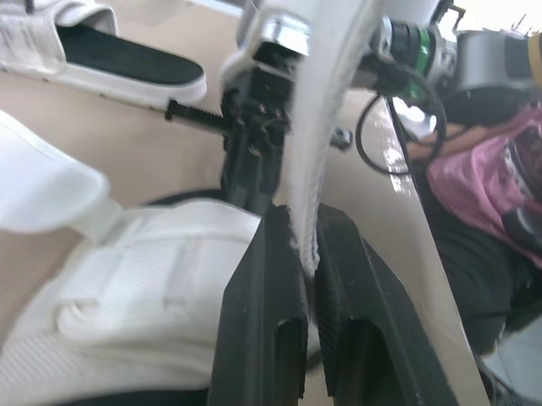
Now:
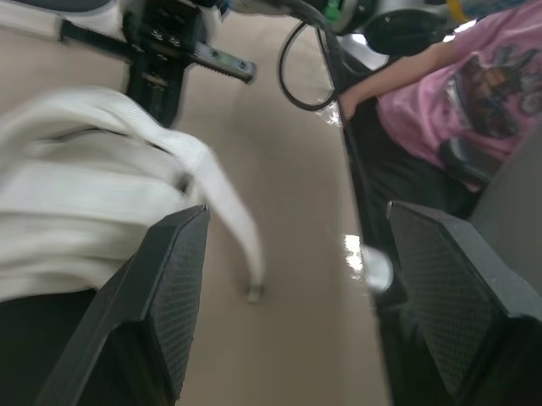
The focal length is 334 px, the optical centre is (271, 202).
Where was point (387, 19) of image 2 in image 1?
[469, 93]
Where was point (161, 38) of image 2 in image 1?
[264, 111]
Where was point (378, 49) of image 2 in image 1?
[460, 121]
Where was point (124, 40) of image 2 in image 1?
[225, 109]
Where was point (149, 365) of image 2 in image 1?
on the gripper
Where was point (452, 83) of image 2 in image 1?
[508, 152]
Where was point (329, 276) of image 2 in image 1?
hidden
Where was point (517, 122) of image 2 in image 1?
out of view
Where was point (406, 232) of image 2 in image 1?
on the gripper
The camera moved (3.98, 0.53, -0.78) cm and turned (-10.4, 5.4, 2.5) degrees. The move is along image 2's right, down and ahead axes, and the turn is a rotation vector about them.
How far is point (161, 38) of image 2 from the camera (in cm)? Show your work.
Match in image 1: (264, 111)
Lens distortion: small
Without the rotation = (264, 111) rotated by (10.4, -5.4, -2.5) degrees = (225, 42)
Disparity in x = 225 - 161 = 64 px
Pixels from centre = 225 - 271 = -46 px
Depth = (focal length * move right - pixels from centre * move ahead) / disparity = (334 * 3.98 - (-46) * (-0.78)) / 64 = (1329.32 - 35.88) / 64 = 1293.44 / 64 = 20.2 cm
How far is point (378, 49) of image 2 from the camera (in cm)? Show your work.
Match in image 1: (460, 121)
Lens distortion: small
Without the rotation = (460, 121) rotated by (10.4, -5.4, -2.5) degrees = (426, 51)
Disparity in x = 426 - 378 = 48 px
Pixels from centre = 426 - 271 = 155 px
Depth = (focal length * move right - pixels from centre * move ahead) / disparity = (334 * 3.98 - 155 * (-0.78)) / 48 = (1329.32 - (-120.9)) / 48 = 1450.22 / 48 = 30.2 cm
